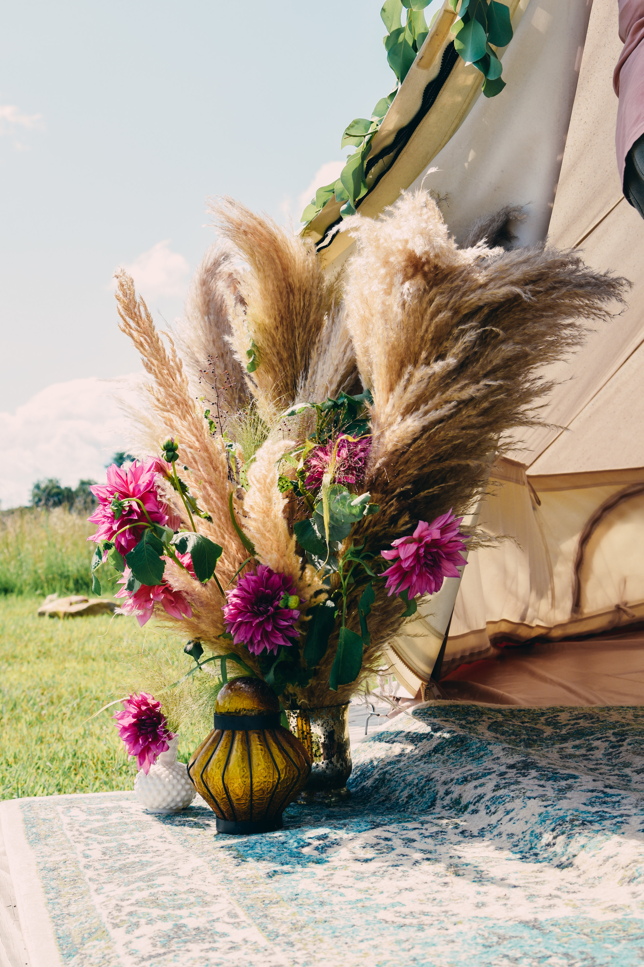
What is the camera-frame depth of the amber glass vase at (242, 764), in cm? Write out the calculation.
Edge pixels: (247, 676), (247, 834)
True size parallel to the image plane ≈ 28.9 cm
Size in pixels = 834 − 676 = 158 px
Focal length ≈ 750 px
Distance = focal length × true size / size in pixels = 750 × 28.9 / 158 = 137.2 cm
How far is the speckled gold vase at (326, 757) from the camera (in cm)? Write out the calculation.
Edge pixels: (318, 708), (330, 802)
True size parallel to the image plane ≈ 20.1 cm
Size in pixels = √((330 − 318)² + (802 − 708)²) = 95 px
Distance = focal length × true size / size in pixels = 750 × 20.1 / 95 = 158.7 cm
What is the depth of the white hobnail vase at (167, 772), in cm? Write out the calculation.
Edge pixels: (167, 741), (187, 806)
True size parallel to the image plane ≈ 14.7 cm
Size in pixels = √((187 − 167)² + (806 − 741)²) = 68 px
Distance = focal length × true size / size in pixels = 750 × 14.7 / 68 = 162.1 cm
